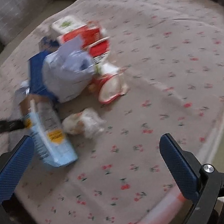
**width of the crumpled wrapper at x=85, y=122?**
About 4.2 cm, judging by the image.

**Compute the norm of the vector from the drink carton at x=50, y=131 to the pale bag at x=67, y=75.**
That's roughly 8.4 cm.

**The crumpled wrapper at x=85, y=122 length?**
Somewhere around 6.2 cm.

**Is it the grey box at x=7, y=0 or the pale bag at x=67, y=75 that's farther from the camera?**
Probably the grey box.

